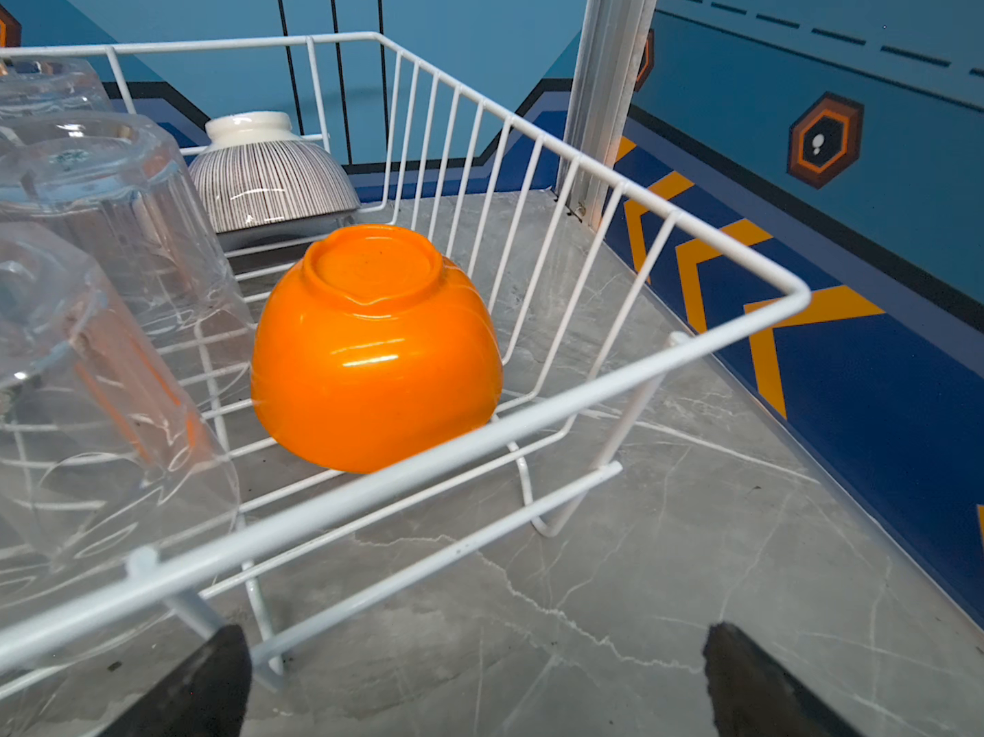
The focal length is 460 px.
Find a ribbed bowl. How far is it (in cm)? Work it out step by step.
Location: (270, 182)
Edges: (261, 111), (280, 222)
Size in the image = sqrt((280 - 261)**2 + (222 - 111)**2) = 113 px
Actual size ~ 6.4 cm
Depth = focal length * actual size / size in the image = 460 * 6.4 / 113 = 26.1 cm
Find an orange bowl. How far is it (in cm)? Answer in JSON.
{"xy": [375, 356], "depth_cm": 17.3}
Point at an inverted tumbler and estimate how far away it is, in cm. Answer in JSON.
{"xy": [12, 426], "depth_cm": 9.9}
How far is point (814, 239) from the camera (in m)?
0.286
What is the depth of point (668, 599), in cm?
18.6
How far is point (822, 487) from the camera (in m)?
0.229
